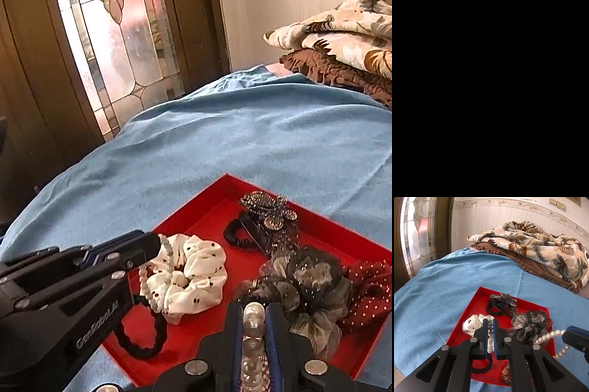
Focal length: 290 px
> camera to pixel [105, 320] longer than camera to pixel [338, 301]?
nope
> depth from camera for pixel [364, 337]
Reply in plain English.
I'd estimate 19.2 centimeters.
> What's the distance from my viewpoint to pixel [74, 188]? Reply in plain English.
Its depth is about 45.7 centimeters.
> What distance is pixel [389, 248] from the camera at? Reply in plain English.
Looks like 26.0 centimeters.
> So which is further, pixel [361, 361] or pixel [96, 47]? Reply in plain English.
Pixel [96, 47] is deeper.
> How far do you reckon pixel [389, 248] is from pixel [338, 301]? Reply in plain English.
I get 13.7 centimeters.
